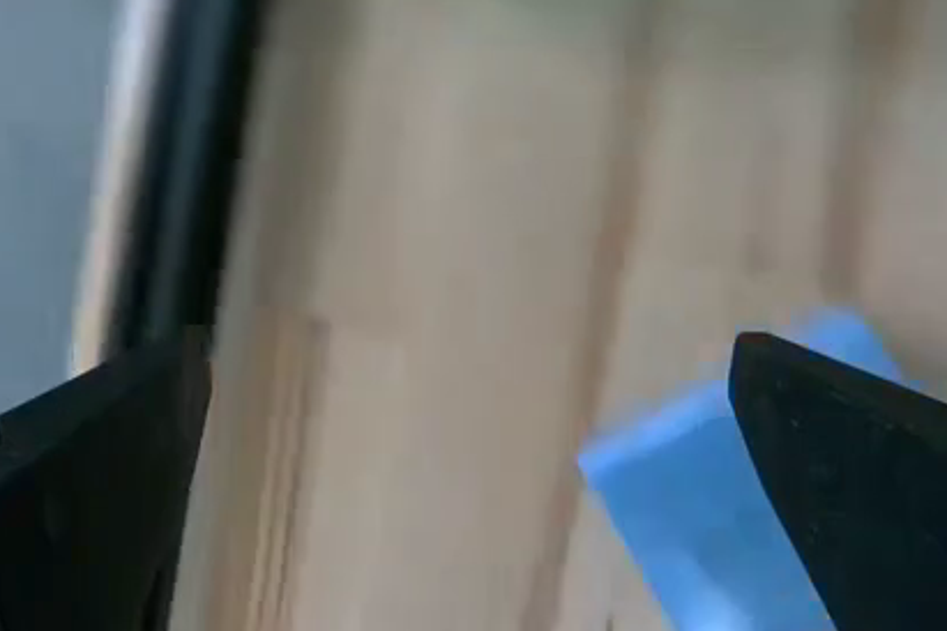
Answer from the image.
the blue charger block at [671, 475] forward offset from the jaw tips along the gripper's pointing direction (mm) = 11
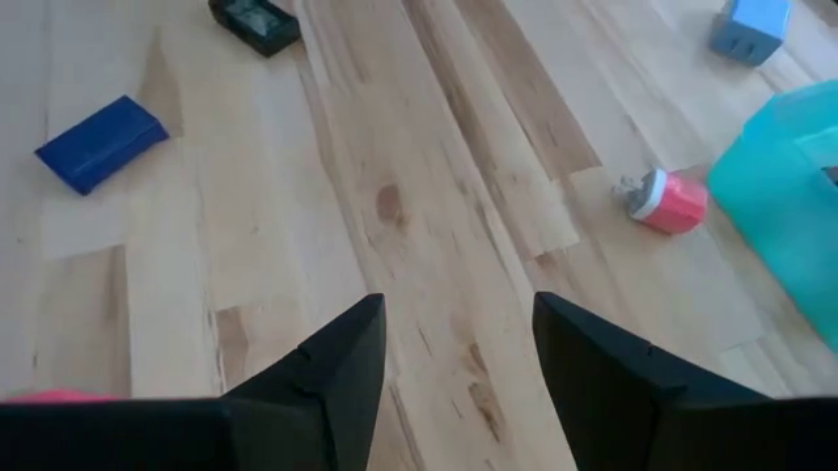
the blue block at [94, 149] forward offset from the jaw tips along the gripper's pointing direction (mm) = 159
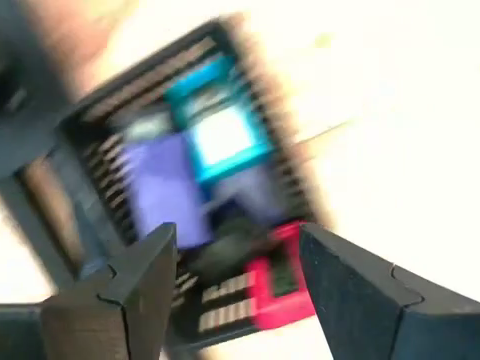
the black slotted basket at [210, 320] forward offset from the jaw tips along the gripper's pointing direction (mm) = 56
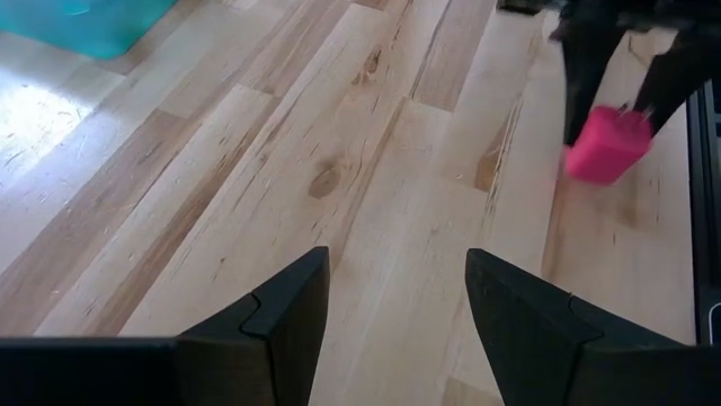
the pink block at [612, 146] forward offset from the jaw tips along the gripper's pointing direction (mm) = 131
